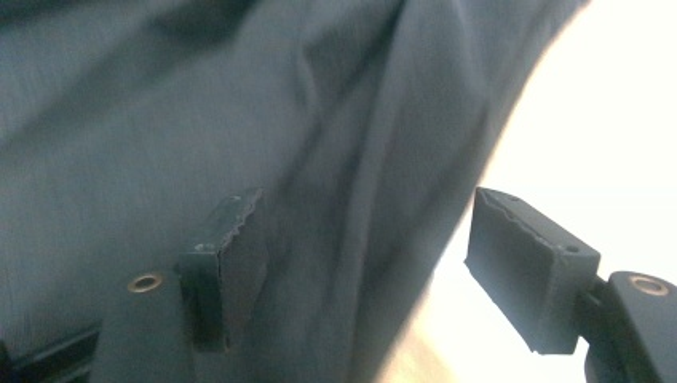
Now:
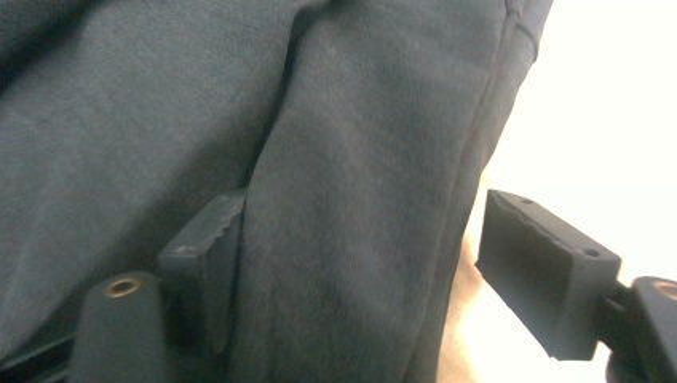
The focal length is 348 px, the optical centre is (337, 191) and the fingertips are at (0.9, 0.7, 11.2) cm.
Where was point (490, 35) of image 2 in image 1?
out of view
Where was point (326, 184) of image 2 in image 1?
[500, 46]
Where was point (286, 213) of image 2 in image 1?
[489, 56]
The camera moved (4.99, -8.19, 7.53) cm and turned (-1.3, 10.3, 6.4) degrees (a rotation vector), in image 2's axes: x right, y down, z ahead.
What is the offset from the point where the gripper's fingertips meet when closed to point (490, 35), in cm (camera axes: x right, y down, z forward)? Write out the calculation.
Match in image 1: out of view, so can't triangulate
Estimated depth ≈ 13.9 cm
Right of the camera = (x - centre x) × depth / focal length = (490 - 337) × 13.9 / 348 = 6.1 cm
Down from the camera = (y - centre y) × depth / focal length = (35 - 191) × 13.9 / 348 = -6.2 cm
From the fingertips = (right, down, depth) - fingertips = (6.1, -6.2, 13.9) - (0.9, 0.7, 11.2) = (5.2, -6.9, 2.7) cm
Between the fingers? no
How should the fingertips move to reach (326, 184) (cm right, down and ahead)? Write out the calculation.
Match in image 1: (500, 46)
Lens distortion: small
Without the rotation = (500, 46) rotated by (1.3, -10.3, -6.4) degrees = (414, 33)
Parallax in y = 33 - 184 = -151 px
Pixels from centre = 33 - 191 = -158 px
Depth = (focal length × move down - pixels from centre × move ahead) / parallax = (348 × (-8.19) - (-158) × 7.53) / (-151) = (-2850.12 - (-1189.74)) / (-151) = -1660.38 / (-151) = 11.0 cm
Right of the camera = (x - centre x) × depth / focal length = (326 - 337) × 11.0 / 348 = -0.3 cm
Down from the camera = (y - centre y) × depth / focal length = (184 - 191) × 11.0 / 348 = -0.2 cm
From the fingertips = (right, down, depth) - fingertips = (-0.3, -0.2, 11.0) - (0.9, 0.7, 11.2) = (-1.2, -0.9, -0.2) cm
Between the fingers? yes
